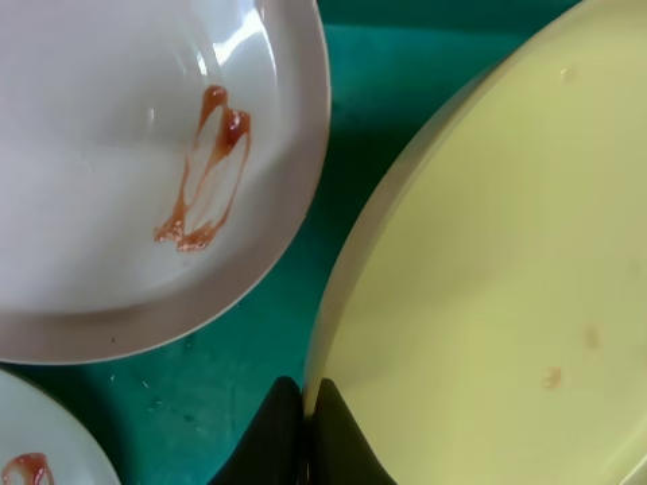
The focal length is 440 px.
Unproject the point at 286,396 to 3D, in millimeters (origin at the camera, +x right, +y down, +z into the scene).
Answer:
(-7, 29, 81)

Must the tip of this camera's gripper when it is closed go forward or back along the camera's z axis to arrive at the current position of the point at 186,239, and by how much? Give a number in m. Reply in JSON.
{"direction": "forward", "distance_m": 0.080}

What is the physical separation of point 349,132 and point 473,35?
69mm

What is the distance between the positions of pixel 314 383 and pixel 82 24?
149 mm

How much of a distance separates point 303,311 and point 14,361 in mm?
114

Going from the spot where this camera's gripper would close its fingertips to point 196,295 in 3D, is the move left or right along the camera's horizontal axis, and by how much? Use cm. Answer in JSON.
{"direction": "left", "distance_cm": 4.7}

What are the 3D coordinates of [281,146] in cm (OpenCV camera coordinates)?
(-1.7, -3.7, 16.9)

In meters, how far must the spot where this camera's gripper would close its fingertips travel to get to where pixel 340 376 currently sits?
0.011

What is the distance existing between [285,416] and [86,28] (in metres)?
0.152

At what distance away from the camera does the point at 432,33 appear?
18.7 centimetres

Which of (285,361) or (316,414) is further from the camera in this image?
(285,361)

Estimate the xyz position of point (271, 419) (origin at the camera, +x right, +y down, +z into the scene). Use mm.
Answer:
(-9, 29, 72)

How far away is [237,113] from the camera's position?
16.5cm

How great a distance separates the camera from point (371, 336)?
92 millimetres

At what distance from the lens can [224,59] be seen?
159 millimetres

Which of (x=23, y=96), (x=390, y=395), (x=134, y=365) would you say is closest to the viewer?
(x=390, y=395)

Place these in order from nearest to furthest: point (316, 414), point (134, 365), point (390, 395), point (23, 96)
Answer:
1. point (316, 414)
2. point (390, 395)
3. point (23, 96)
4. point (134, 365)

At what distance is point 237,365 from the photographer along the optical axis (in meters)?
0.194

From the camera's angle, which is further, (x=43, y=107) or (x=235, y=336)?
(x=235, y=336)

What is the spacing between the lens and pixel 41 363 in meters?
0.157

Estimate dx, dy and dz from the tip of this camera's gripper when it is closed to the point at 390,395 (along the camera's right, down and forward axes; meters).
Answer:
(0.020, 0.001, 0.005)

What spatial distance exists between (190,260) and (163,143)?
0.156ft

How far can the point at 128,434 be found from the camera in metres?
0.188

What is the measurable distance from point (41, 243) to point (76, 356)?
0.046m

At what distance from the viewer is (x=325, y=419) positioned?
0.073 metres

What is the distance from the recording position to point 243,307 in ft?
0.623

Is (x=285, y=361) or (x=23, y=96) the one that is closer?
(x=23, y=96)
